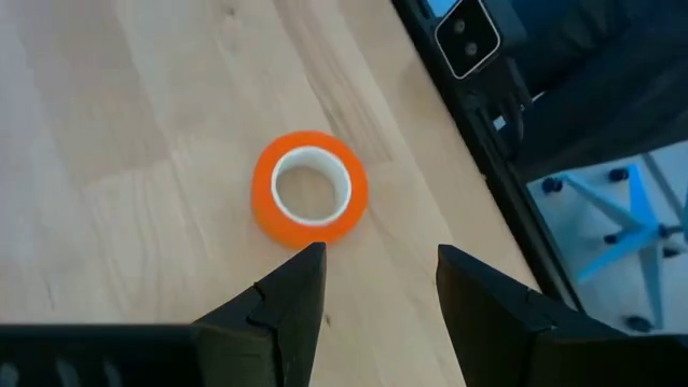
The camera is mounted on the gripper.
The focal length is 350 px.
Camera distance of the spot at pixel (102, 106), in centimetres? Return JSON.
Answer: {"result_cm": 18.7}
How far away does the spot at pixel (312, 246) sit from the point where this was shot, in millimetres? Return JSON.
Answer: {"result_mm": 103}
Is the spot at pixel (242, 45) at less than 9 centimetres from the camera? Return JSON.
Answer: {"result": false}
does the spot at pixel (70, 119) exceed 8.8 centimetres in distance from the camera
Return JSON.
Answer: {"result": true}
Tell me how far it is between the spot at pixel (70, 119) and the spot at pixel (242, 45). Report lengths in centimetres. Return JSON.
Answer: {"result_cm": 10.4}
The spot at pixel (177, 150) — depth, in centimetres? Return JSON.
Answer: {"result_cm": 19.2}
